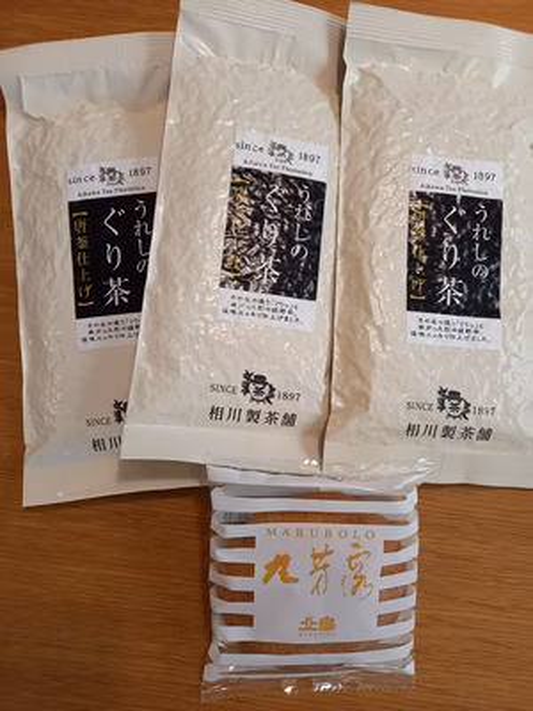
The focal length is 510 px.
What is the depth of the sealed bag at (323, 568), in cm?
22.7
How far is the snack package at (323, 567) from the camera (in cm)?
22.7
